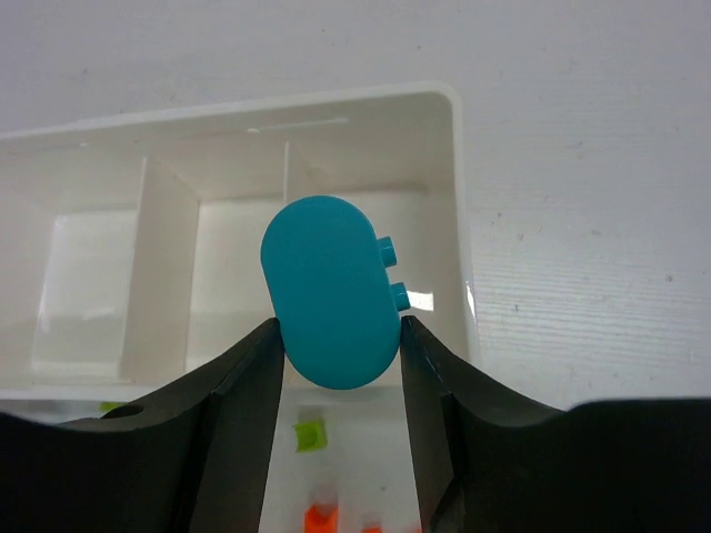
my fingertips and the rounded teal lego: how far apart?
Approx. 14 mm.
